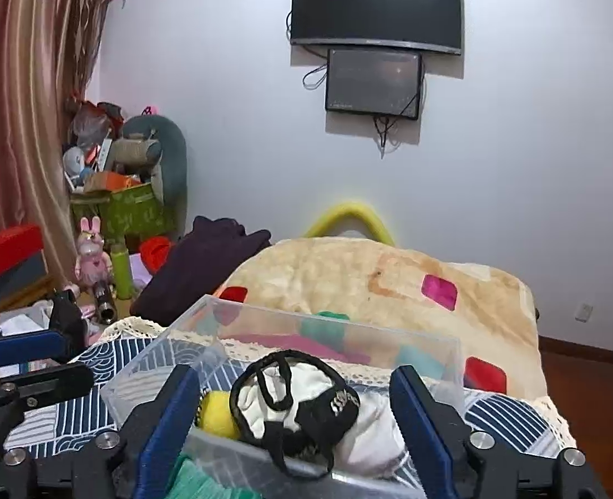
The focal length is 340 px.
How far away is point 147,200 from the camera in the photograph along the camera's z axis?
156.7cm

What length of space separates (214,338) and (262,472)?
0.196 metres

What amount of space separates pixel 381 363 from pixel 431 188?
1254mm

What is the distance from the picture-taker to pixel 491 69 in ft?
3.758

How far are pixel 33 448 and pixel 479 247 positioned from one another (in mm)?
1612

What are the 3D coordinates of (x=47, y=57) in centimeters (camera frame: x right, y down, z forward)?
(-136.4, -110.1, 124.1)

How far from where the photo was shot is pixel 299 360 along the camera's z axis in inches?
10.26

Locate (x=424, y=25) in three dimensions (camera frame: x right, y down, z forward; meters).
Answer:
(0.482, -0.924, 1.123)

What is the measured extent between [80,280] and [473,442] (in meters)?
1.226

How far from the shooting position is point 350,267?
763 millimetres

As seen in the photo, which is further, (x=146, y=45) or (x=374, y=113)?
(x=146, y=45)

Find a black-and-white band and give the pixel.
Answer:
(198, 410)

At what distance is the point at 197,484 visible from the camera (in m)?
0.162

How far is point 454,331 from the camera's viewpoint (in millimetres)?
599

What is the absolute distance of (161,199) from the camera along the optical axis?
1.623 meters

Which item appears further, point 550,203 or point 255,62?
point 255,62

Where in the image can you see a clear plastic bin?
(435, 359)

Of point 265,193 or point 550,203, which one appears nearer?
point 550,203

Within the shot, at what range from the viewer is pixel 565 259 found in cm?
127.1
